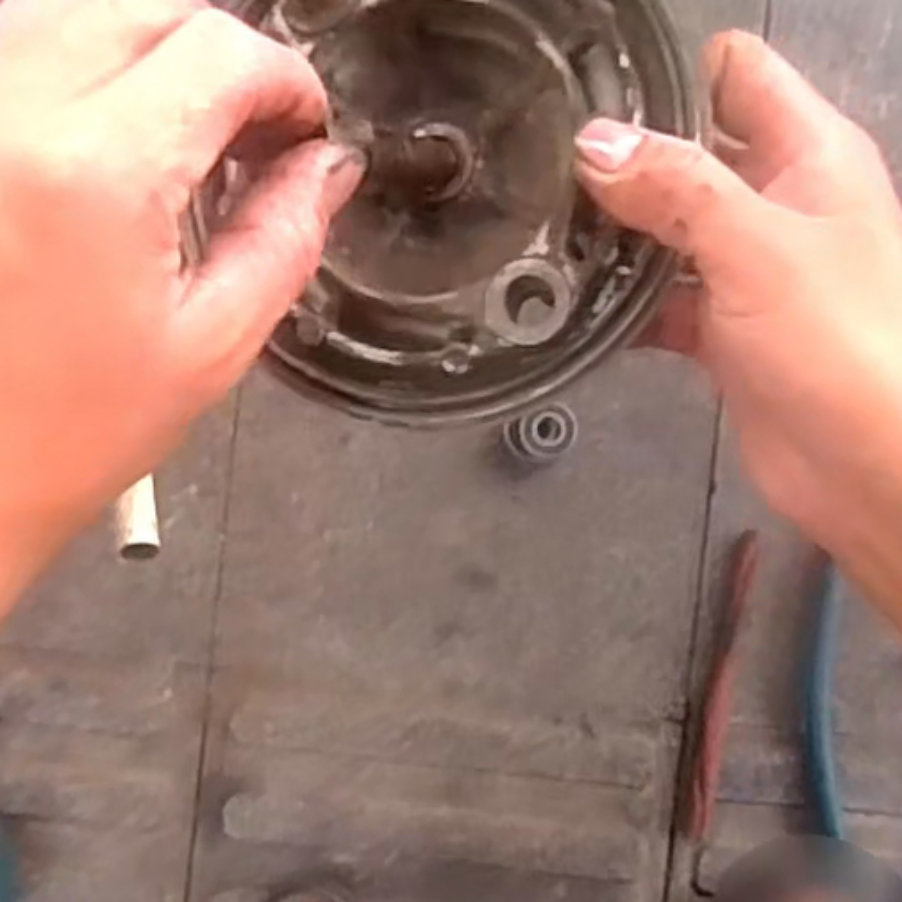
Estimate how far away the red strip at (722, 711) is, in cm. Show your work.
Opposite edges: (744, 532), (691, 848)
Physical span ~ 19.9 cm
Span in pixels = sqrt((744 - 691)**2 + (848 - 532)**2) = 320 px
Focal length ~ 1130 px
Depth = focal length * physical span / span in pixels = 1130 * 19.9 / 320 = 70.3 cm
